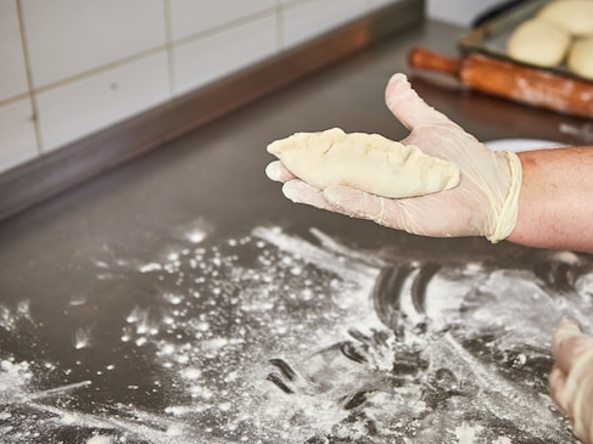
camera to the pale yellow dough seen at [364, 164] distance pls
Roughly is fine. Say it as you would aloud. Answer: Nine hundred eighty-three millimetres.
camera to the wooden rolling pin seen at [554, 91] distance pls
Roughly is fine. Say it as you would aloud. Answer: One thousand five hundred sixty-three millimetres.
camera to the white latex glove seen at [438, 208] distance pls
Roughly is fine. Say it as you would aloud. Answer: One thousand thirteen millimetres.
camera to the surface at [261, 248] distance pls
Roughly is fine. Say it as you would aloud. Answer: One thousand two hundred forty-eight millimetres.
camera to the surface at [431, 152] distance pls
Roughly is fine. Say it as you would aloud. Answer: One thousand twenty-four millimetres.
camera to the surface at [477, 185] distance pls
Roughly is fine. Say it as you would aloud. Answer: One thousand twenty-five millimetres.
I need to know if the surface at [24, 353] is closer than 2000 millimetres to the camera. (Y/N) Answer: Y.
Could you tell me how far apart the surface at [24, 353] and the pale yellow dough seen at [364, 164] really are? Roughly is fine. Say it as you would aloud. Answer: Three hundred forty-nine millimetres.
